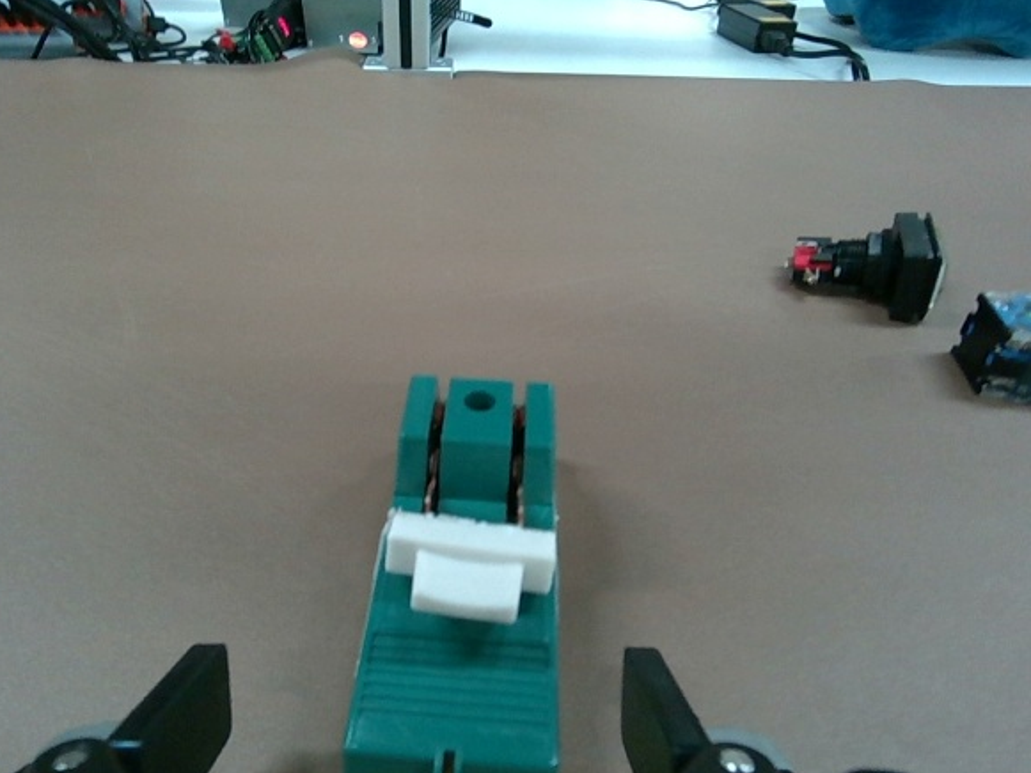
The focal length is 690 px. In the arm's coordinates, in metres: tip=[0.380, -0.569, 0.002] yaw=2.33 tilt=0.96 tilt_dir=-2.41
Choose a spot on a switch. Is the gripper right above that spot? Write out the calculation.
Switch: pixel (464, 609)
Going straight down, the gripper lands at: (425, 687)
Gap right in the picture ≈ 0.009 m
Gap up in the picture ≈ 0.000 m
Picture right, in the arm's axes = (cos(yaw), sin(yaw)) = (cos(2.33), sin(2.33)) = (-0.688, 0.725)
Picture up, in the arm's axes = (-sin(yaw), cos(yaw)) = (-0.725, -0.688)
Move = gap right × picture right + gap up × picture up = 0.009 × (-0.688, 0.725) + 0.000 × (-0.725, -0.688) = (-0.006, 0.007) m
Target = tip + move = (0.380, -0.569) + (-0.006, 0.007) = (0.374, -0.562) m
Distance to move = √((-0.006)² + 0.007²) = 0.009 m
Lined up (within 0.02 m)? 0.009 < 0.02, so yes
